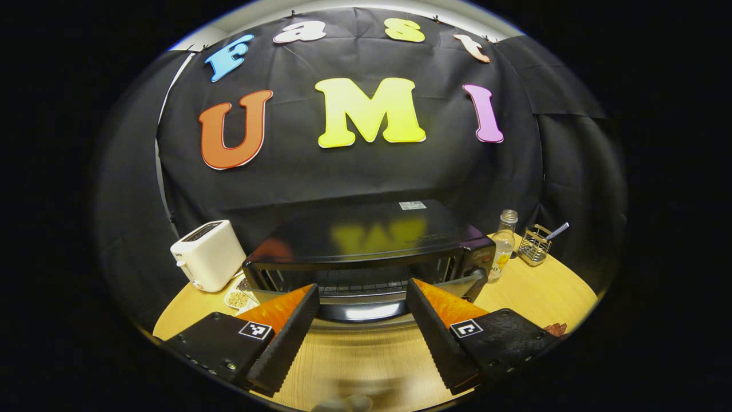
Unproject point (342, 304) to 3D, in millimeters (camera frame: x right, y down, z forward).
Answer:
(-18, 98, 146)

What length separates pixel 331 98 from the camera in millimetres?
443

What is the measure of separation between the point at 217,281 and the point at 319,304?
1.209 feet

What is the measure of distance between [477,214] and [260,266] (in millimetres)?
685

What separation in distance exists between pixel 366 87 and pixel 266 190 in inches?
18.58

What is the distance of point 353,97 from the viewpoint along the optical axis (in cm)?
45.0

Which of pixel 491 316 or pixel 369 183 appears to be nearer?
pixel 491 316

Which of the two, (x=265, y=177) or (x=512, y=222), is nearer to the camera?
(x=512, y=222)

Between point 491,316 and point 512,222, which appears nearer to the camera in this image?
point 491,316

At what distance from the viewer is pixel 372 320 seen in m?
0.137

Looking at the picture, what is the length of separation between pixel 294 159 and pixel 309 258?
1.298 ft

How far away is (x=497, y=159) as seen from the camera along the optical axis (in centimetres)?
53.1

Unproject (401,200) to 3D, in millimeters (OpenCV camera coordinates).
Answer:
(116, -32, 535)

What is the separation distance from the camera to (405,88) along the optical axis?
1.486ft

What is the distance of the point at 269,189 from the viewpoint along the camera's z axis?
0.485 metres

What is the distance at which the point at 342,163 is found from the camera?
49.5 centimetres

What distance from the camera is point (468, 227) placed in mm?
214

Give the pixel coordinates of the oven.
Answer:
(366, 252)
